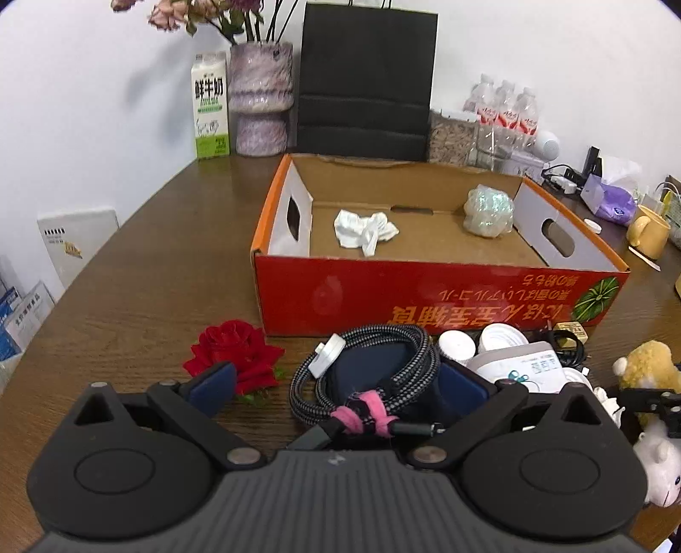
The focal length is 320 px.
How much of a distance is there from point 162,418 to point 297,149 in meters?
0.59

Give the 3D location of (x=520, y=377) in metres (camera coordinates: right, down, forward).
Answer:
(0.096, 0.049, 0.142)

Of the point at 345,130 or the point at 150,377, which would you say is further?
the point at 345,130

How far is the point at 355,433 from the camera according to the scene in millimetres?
126

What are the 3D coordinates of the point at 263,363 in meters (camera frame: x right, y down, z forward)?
(-0.043, 0.046, 0.177)

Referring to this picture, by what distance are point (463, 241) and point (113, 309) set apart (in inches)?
14.66

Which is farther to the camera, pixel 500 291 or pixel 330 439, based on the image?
pixel 500 291

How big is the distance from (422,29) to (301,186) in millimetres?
407

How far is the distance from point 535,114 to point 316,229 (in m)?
0.65

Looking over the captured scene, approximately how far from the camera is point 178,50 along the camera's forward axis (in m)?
0.51

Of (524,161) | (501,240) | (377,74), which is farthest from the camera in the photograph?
(524,161)

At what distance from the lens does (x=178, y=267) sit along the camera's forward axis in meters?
0.28

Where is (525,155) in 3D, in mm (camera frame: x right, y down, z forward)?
(422, -293, 582)

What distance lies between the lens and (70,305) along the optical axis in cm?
23.1

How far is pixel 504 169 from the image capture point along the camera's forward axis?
57.9 centimetres

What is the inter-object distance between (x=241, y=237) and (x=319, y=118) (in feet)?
1.13

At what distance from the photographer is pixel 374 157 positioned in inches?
23.08

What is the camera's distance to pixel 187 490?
44mm

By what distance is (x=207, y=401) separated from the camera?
109mm

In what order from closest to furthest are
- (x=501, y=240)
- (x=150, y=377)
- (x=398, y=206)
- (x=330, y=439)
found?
(x=330, y=439)
(x=150, y=377)
(x=501, y=240)
(x=398, y=206)

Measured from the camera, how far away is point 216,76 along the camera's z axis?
0.49 meters

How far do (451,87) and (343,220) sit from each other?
0.52 meters

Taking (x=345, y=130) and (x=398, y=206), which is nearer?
(x=398, y=206)
